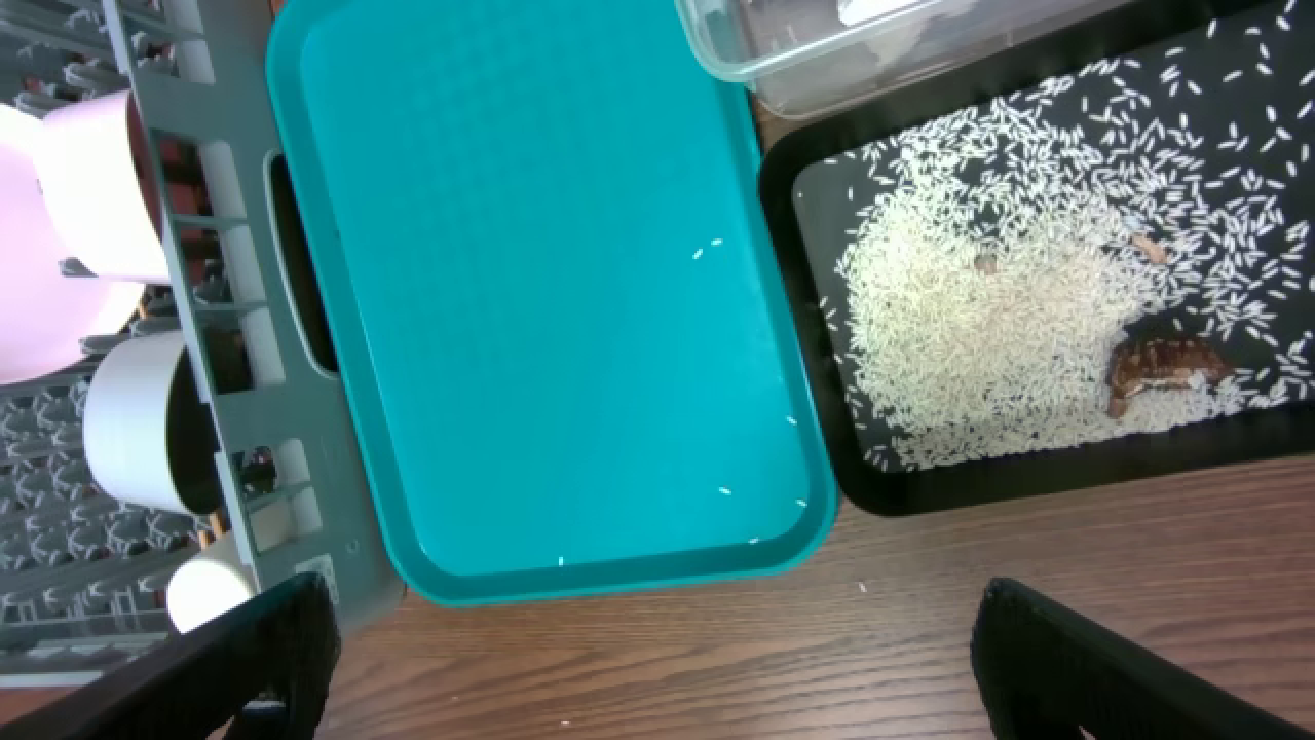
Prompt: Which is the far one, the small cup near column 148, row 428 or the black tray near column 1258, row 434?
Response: the small cup

